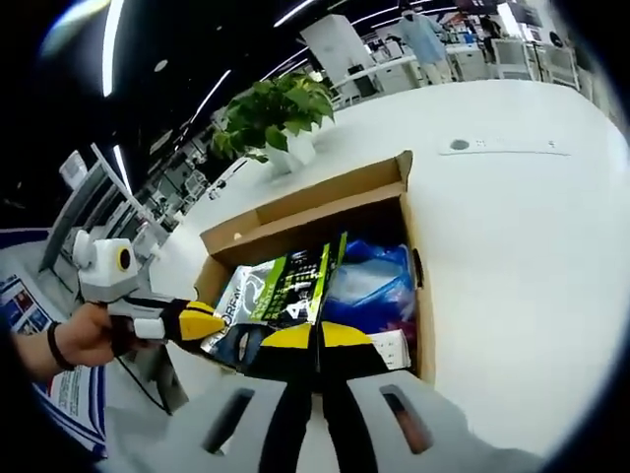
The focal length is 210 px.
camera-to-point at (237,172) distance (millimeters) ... 1152
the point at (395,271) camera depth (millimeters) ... 158
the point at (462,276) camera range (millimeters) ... 170
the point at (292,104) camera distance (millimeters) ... 461
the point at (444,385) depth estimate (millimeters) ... 113
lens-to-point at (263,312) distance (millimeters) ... 165
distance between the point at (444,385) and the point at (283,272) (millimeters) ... 182
